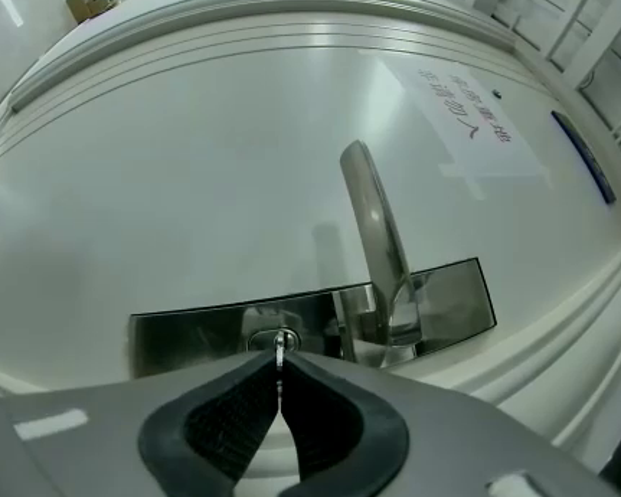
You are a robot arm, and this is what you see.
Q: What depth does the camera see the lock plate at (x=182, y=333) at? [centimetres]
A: 14
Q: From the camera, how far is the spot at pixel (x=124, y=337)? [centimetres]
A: 14
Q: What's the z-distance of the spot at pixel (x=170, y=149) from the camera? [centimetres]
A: 21
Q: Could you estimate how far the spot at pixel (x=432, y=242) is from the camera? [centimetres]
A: 20
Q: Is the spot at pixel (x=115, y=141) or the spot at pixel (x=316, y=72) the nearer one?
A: spot at pixel (x=115, y=141)
